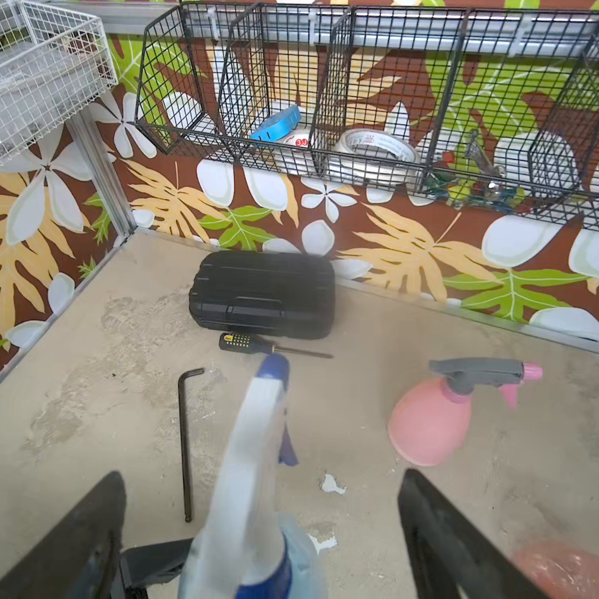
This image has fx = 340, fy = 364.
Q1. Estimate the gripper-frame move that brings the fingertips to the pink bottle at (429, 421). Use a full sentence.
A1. It's 197 mm to the right, 207 mm down and 232 mm forward.

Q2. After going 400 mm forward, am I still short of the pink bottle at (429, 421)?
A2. No

